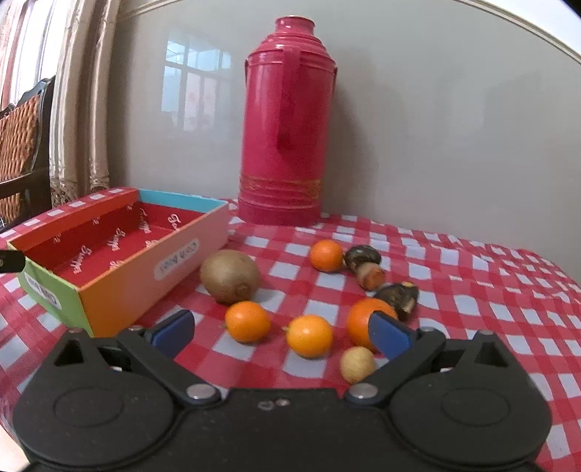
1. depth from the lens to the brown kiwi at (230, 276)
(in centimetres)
23.7 cm
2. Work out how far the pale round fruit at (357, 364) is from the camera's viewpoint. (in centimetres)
16.6 cm
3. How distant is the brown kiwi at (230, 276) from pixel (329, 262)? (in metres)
0.127 m
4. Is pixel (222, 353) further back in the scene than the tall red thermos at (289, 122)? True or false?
false
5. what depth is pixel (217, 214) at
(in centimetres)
33.0 cm
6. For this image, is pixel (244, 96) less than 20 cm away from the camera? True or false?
false
